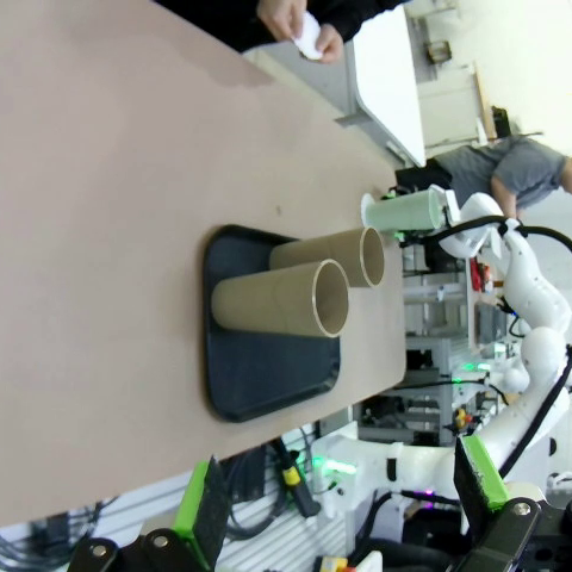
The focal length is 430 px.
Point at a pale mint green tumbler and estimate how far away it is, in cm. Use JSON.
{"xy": [417, 211], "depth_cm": 92.1}
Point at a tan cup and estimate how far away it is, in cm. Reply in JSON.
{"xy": [298, 300], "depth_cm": 45.7}
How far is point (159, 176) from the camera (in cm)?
45.8
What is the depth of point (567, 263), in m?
4.197
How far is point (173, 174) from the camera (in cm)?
47.7
